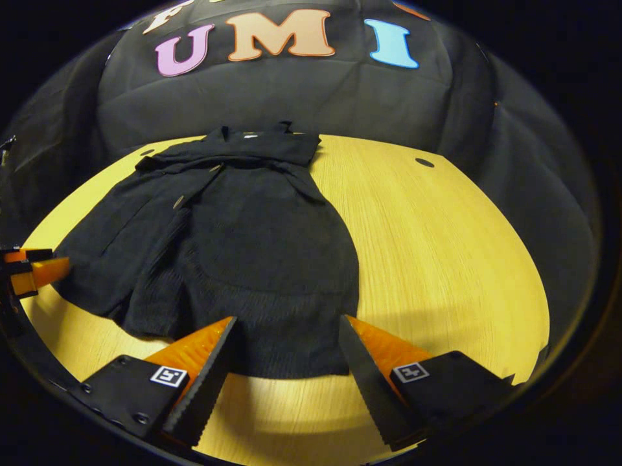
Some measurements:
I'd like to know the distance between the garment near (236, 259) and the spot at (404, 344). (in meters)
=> around 0.152m
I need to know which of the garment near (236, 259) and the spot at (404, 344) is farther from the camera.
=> the garment near (236, 259)
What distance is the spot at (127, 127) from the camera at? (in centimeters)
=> around 57.2cm
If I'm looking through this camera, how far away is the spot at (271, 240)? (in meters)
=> around 0.201m
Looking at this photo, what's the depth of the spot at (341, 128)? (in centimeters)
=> around 61.1cm
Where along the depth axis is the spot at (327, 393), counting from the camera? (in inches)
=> around 3.9in
